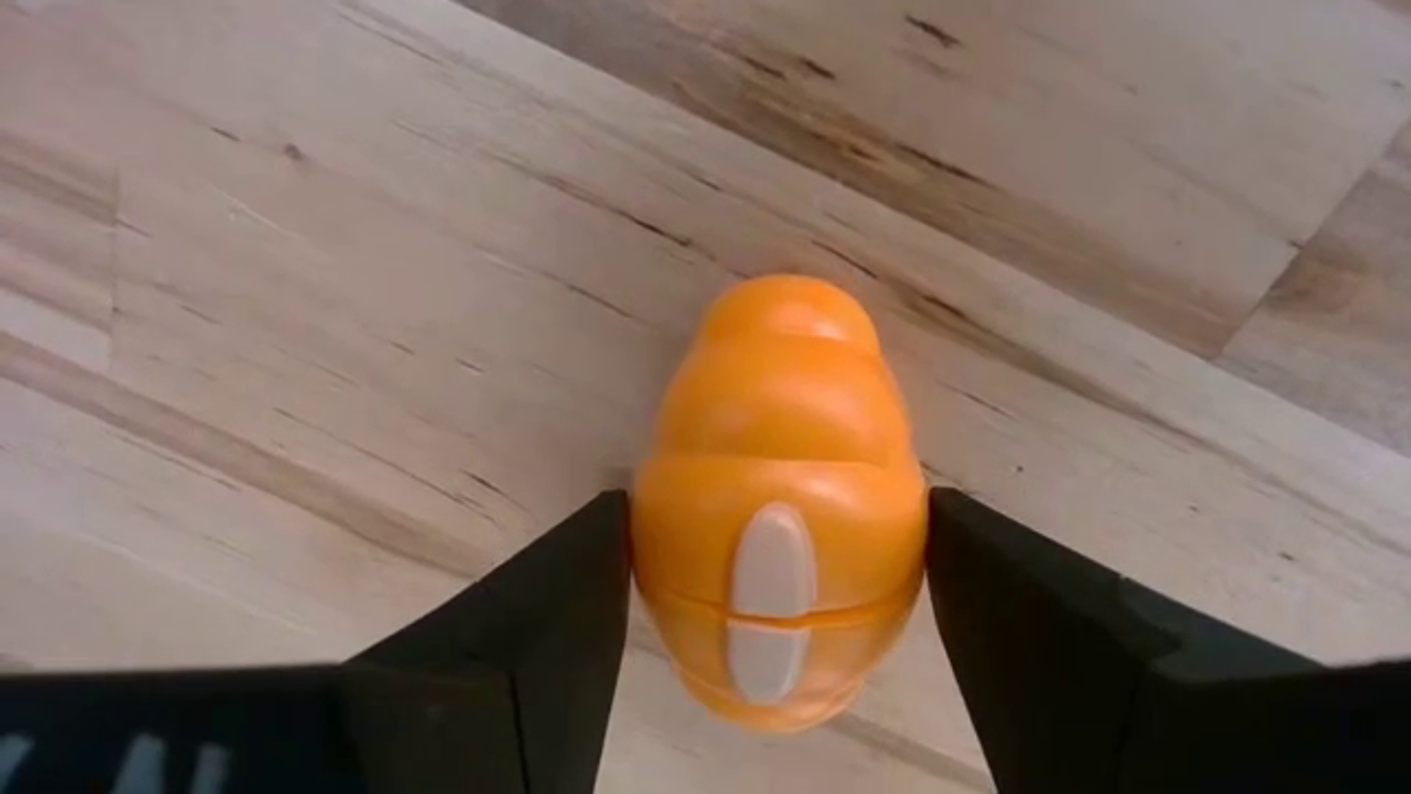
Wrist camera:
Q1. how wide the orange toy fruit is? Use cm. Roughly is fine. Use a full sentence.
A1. Edge to edge, the orange toy fruit spans 4 cm.

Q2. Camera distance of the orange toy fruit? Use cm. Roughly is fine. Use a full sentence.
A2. The picture puts the orange toy fruit at a depth of 9 cm.

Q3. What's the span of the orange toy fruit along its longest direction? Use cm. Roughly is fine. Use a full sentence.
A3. The longest side of the orange toy fruit is approximately 6 cm.

